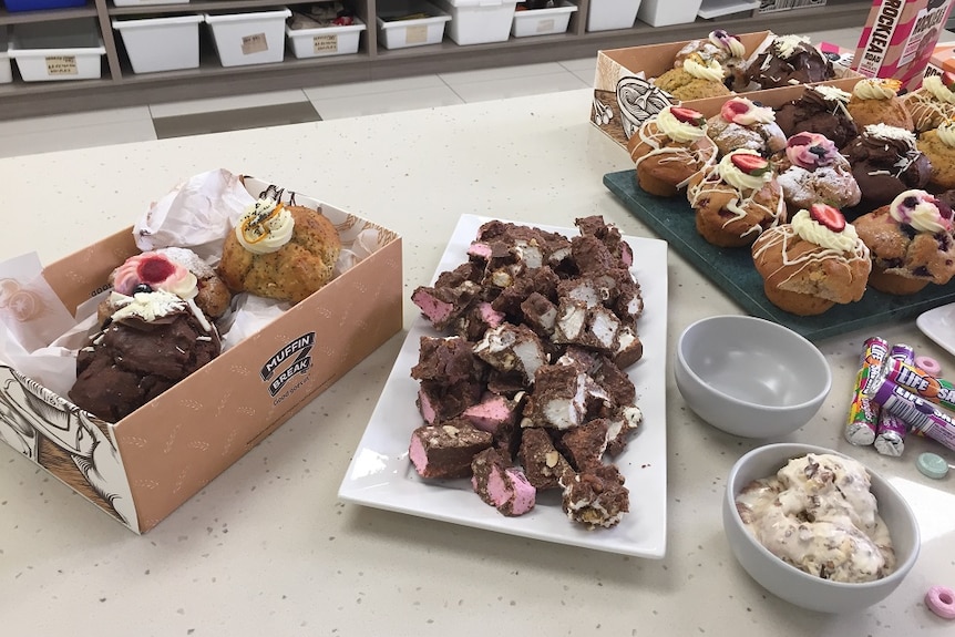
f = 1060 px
Operator: Can you tell me which is farther away, the cardboard muffin box seen at (x=646, y=100) or the white rectangular platter?
Robot: The cardboard muffin box.
Operator: closer to camera: the white ceramic bowl seen at (x=798, y=578) or the muffin with yellow frosting seen at (x=279, y=252)?
Robot: The white ceramic bowl.
Operator: Give the depth of the chocolate-topped muffin seen at (x=142, y=355) relative to the camera. Roughly is fine. Don't use digits.
Robot: Sixty-seven centimetres.
Operator: Give me the depth of the bowl of ice cream seen at (x=818, y=527). Roughly is fine. Don't use digits.
Robot: Sixty-two centimetres.
Operator: Which of these is closer to the viewer: the point at (x=772, y=347) or the point at (x=425, y=501)?
Robot: The point at (x=425, y=501).
Operator: How far does the point at (x=891, y=233) lie from the point of view of this shot? Roughly is fine. Don't use digits.
Robot: Eighty-five centimetres.
